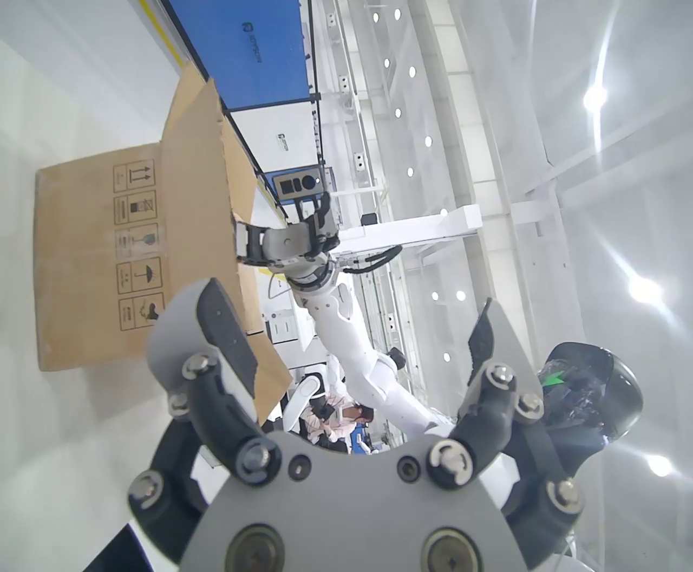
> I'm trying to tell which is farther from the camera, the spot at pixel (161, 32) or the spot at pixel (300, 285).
The spot at pixel (161, 32) is further.
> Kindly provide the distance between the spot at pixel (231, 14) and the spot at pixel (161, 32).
Looks like 20.6 inches.
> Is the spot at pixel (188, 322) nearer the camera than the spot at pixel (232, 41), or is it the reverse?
The spot at pixel (188, 322).
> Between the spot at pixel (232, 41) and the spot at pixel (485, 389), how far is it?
About 115.7 inches apart.
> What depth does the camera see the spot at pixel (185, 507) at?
About 2.4 inches.
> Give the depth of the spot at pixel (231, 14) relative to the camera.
69.4 inches.
